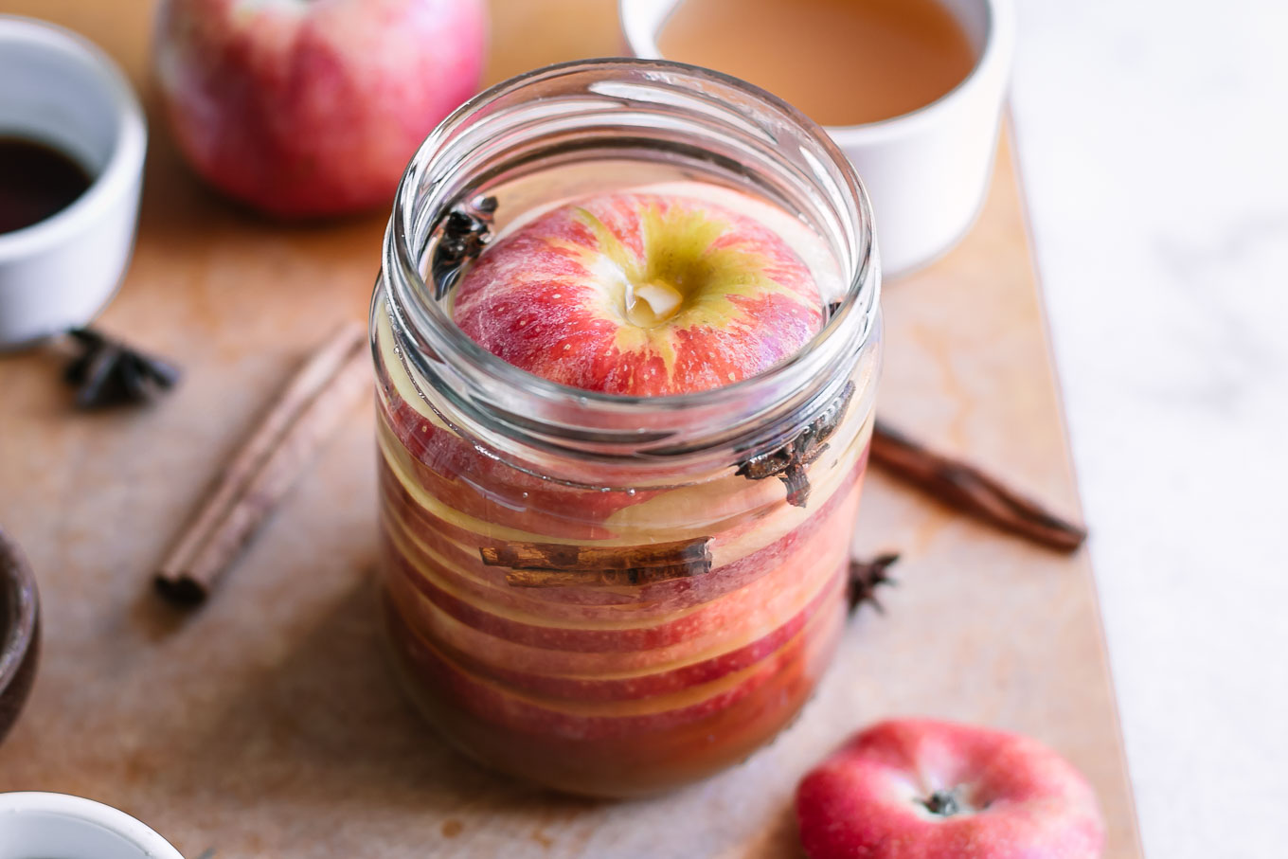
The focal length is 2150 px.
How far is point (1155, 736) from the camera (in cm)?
46.7
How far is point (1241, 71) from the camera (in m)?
0.609
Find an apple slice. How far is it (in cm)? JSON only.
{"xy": [641, 296], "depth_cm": 38.1}
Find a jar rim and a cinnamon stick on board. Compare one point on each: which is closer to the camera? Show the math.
Jar rim: at (616, 406), depth ≈ 33.7 cm
Cinnamon stick on board: at (268, 465), depth ≈ 46.1 cm
Compare the depths: 33.7 < 46.1
Answer: jar rim
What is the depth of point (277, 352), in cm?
48.7
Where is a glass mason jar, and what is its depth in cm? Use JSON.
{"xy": [618, 497], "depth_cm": 35.5}
